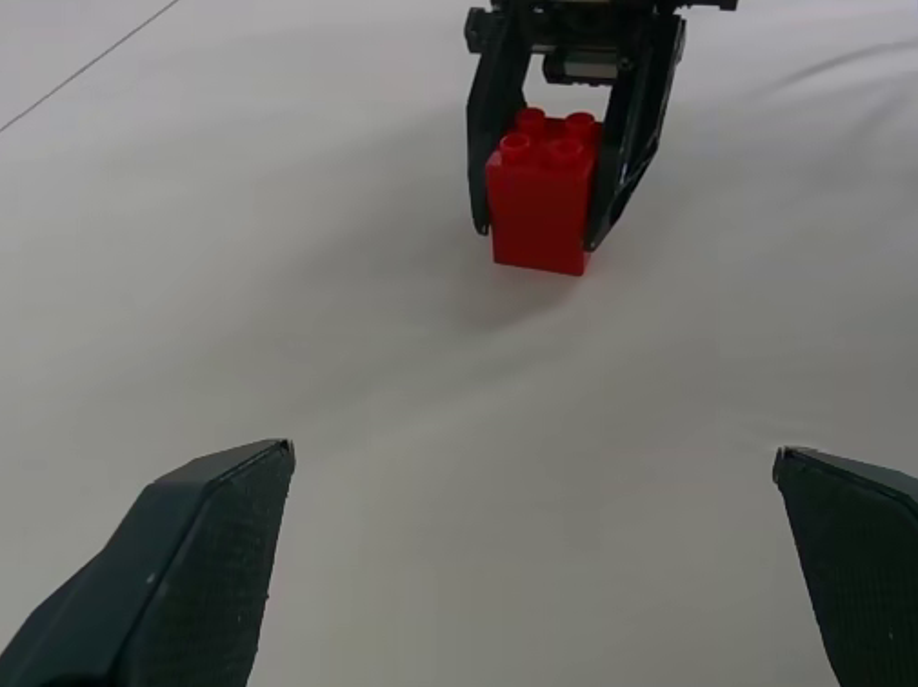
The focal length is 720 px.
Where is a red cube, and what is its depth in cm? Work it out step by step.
Position in the image: (544, 188)
Edges: (530, 268), (546, 116)
Size in pixels = sqrt((546 - 530)^2 + (268 - 116)^2) = 153 px
Physical size ≈ 4.9 cm
Distance = focal length * physical size / size in pixels = 720 * 4.9 / 153 = 23.1 cm
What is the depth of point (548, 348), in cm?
22.1
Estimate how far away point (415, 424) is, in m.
0.205
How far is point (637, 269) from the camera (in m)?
0.239
